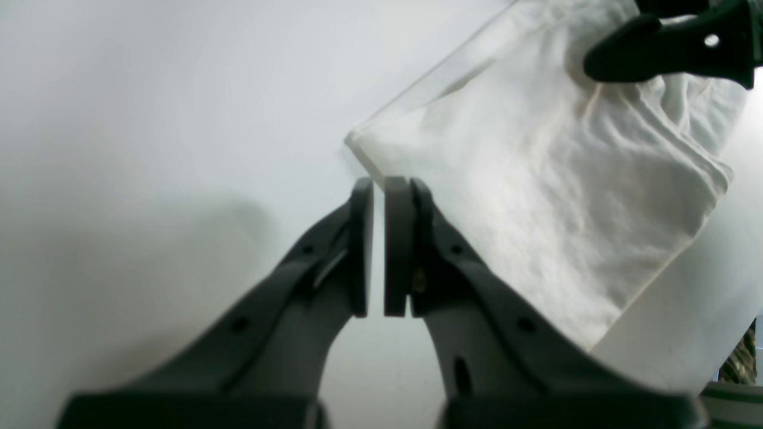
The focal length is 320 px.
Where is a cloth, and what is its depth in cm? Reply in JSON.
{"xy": [570, 168], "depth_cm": 22.9}
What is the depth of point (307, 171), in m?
0.211
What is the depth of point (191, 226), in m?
0.195
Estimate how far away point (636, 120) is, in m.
0.252
